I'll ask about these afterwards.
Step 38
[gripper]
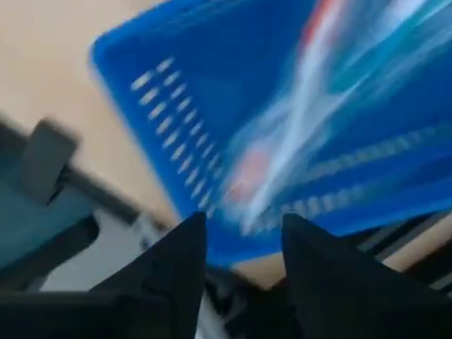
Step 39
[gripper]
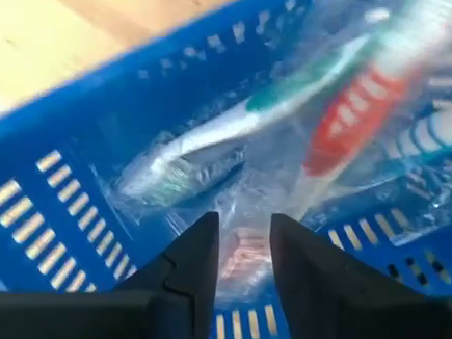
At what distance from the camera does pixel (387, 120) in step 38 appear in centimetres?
The camera sees pixel (387, 120) in step 38 at a depth of 16.9 cm.

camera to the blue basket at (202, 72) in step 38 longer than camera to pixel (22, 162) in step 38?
no

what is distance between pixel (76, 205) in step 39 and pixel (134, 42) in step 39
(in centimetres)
The distance from pixel (76, 205) in step 39 to pixel (134, 42) in step 39 is 6.6 cm.

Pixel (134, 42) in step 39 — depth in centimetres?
The image puts pixel (134, 42) in step 39 at a depth of 12.6 cm.

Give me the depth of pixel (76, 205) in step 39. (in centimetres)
The range from the camera to pixel (76, 205) in step 39 is 12.9 cm.

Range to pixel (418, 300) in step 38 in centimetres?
From where the picture was taken, pixel (418, 300) in step 38 is about 5.5 cm away.

